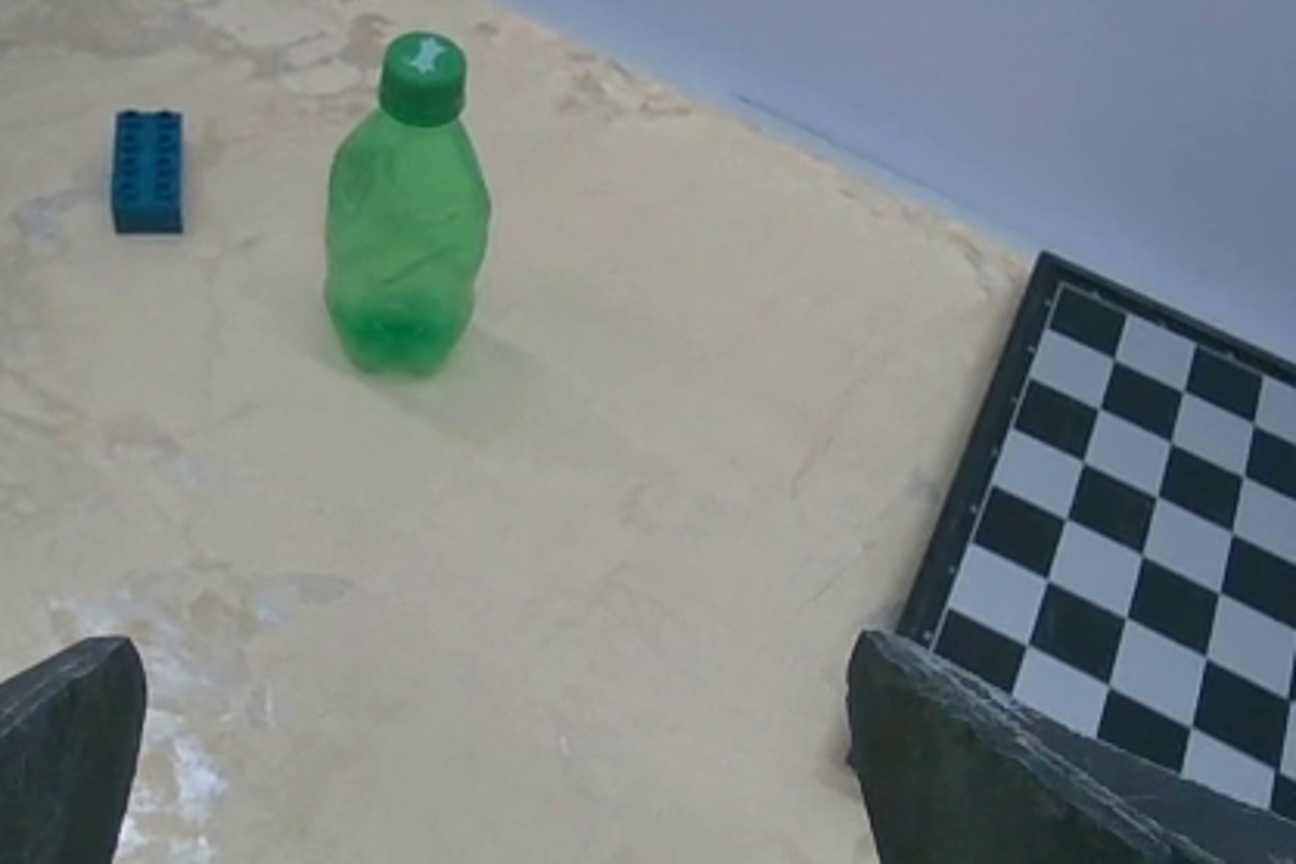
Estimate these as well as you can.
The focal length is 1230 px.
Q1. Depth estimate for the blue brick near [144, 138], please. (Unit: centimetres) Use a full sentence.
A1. The depth of the blue brick near [144, 138] is 58.3 centimetres.

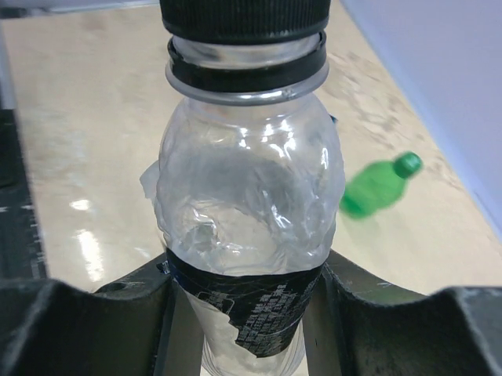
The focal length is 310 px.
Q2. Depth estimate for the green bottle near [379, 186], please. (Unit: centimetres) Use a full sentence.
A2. The depth of the green bottle near [379, 186] is 42.0 centimetres.

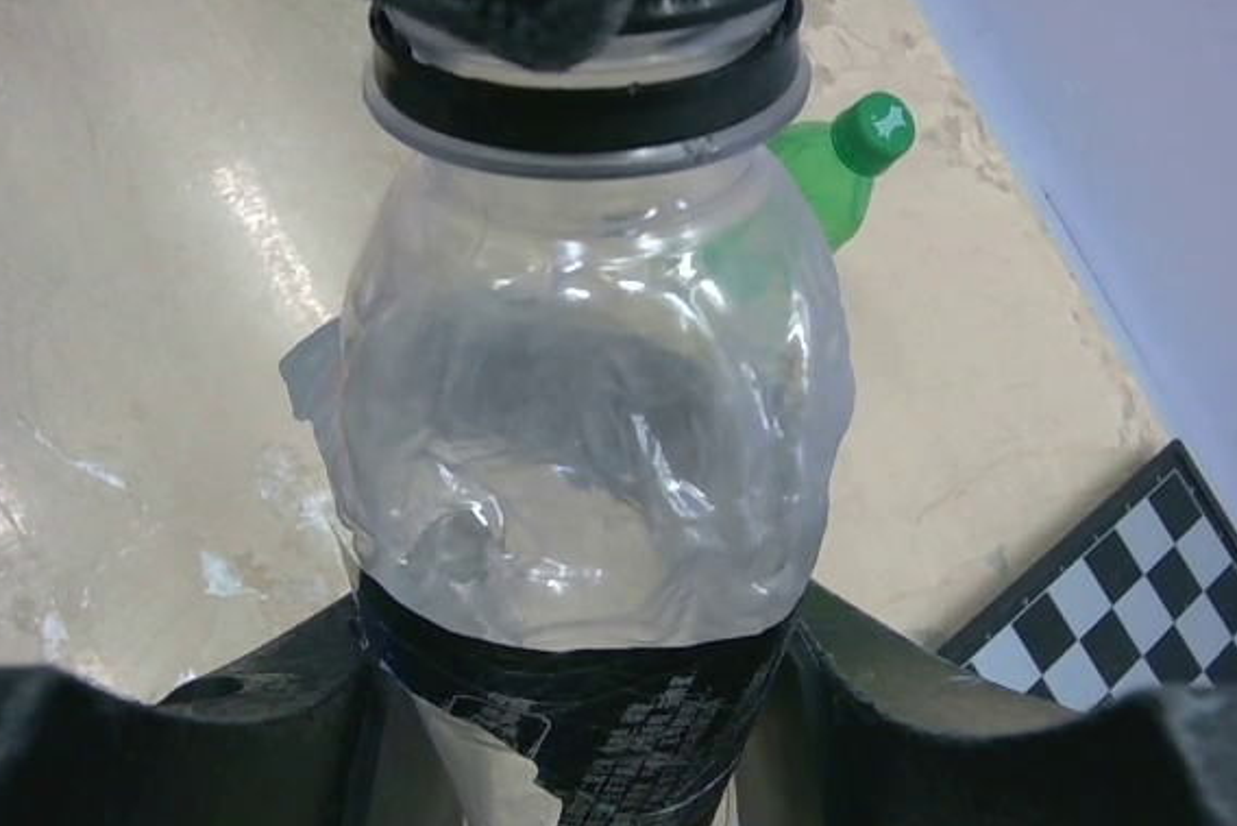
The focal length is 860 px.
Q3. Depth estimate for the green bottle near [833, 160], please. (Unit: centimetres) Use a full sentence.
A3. The depth of the green bottle near [833, 160] is 37.4 centimetres.

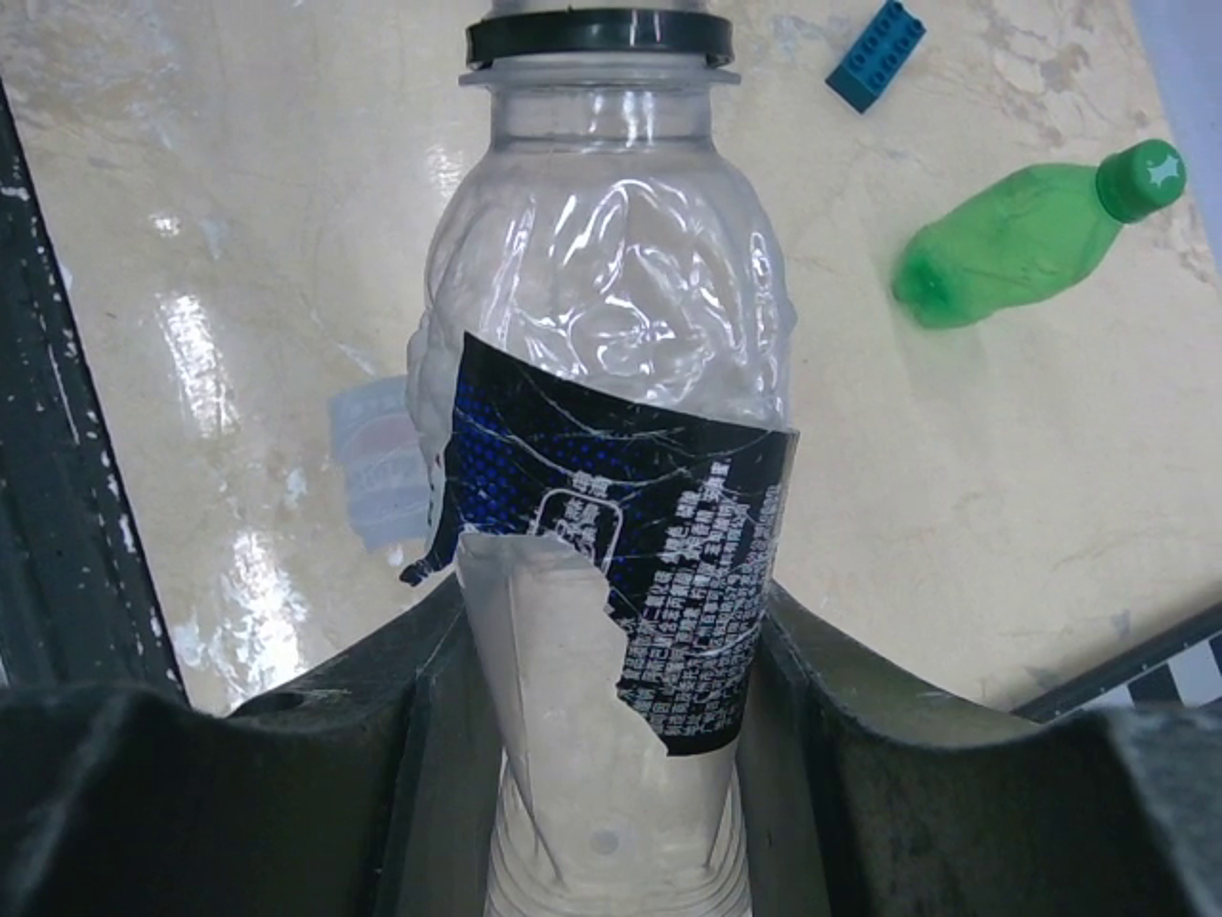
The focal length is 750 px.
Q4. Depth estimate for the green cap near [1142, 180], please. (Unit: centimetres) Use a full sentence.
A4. The depth of the green cap near [1142, 180] is 31.4 centimetres.

